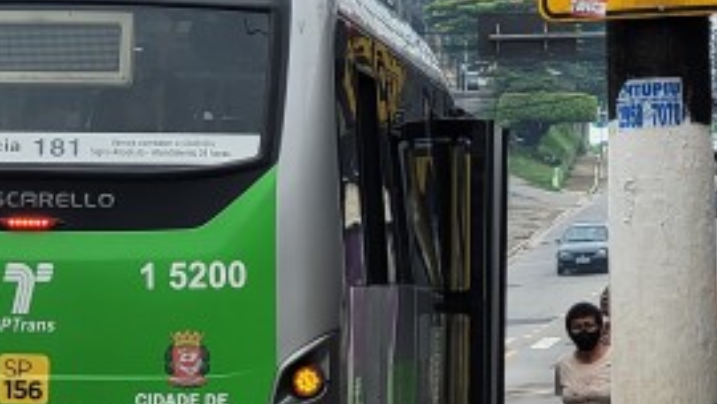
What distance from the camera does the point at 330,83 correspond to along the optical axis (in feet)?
37.6

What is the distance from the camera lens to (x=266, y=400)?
11.1m

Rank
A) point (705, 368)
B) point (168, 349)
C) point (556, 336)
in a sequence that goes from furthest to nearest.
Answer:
point (556, 336) → point (168, 349) → point (705, 368)

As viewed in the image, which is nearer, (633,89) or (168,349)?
(633,89)

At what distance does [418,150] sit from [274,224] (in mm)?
3238

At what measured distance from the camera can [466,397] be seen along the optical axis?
15.8 meters

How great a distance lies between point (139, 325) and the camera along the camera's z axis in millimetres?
11134

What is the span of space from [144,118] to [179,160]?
0.82 feet

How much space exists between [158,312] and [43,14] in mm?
1371

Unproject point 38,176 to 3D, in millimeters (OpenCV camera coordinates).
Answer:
(-1311, -105, 11268)

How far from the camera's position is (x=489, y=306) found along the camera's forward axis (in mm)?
15687

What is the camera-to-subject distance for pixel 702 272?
26.6 feet

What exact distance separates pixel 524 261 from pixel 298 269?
66.8m

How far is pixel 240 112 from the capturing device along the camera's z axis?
11.3 meters

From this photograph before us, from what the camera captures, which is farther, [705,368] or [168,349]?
[168,349]

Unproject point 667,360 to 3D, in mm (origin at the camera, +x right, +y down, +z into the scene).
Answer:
(898, 460, 8086)

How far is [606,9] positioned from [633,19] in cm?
10

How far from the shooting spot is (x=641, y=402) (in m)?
8.13

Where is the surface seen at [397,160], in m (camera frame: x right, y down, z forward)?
(0.19, -0.20, 13.43)

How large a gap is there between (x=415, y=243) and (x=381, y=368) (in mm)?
1625

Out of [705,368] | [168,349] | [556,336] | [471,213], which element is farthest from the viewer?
[556,336]

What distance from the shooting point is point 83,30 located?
11.4m

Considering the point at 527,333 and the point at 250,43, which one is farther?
the point at 527,333
